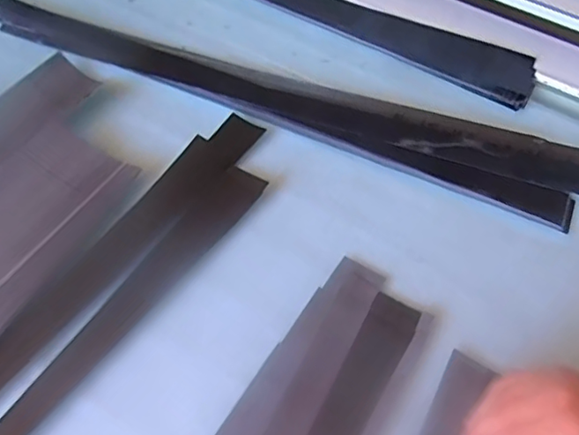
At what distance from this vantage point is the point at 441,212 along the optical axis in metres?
0.602

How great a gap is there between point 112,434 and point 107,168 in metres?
0.281

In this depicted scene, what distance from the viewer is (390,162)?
62.1cm

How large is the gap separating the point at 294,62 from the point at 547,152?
1.117ft

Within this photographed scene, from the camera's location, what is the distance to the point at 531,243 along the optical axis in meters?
0.575

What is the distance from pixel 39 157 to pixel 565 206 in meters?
0.562

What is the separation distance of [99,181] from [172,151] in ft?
0.288

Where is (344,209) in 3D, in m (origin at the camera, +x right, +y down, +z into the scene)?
(0.061, -0.008, 0.613)

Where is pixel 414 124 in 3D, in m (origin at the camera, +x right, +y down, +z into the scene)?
(0.146, -0.107, 0.649)

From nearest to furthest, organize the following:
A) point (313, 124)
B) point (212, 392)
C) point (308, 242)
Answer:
1. point (212, 392)
2. point (308, 242)
3. point (313, 124)

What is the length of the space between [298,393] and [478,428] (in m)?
0.156

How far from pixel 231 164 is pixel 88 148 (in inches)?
5.93

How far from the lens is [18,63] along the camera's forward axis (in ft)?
2.437

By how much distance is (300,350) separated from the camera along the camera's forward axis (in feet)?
1.633

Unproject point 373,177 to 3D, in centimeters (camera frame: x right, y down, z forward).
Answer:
(9.4, -4.4, 62.1)

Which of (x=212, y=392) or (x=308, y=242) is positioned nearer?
(x=212, y=392)

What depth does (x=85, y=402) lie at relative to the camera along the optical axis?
0.518 meters

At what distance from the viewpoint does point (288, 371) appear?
1.603 feet

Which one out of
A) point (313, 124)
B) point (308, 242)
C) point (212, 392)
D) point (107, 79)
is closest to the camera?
point (212, 392)

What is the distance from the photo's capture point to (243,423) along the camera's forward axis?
0.468m

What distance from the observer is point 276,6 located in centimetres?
78.0

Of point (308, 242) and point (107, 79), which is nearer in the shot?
point (308, 242)

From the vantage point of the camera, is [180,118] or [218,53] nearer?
[180,118]
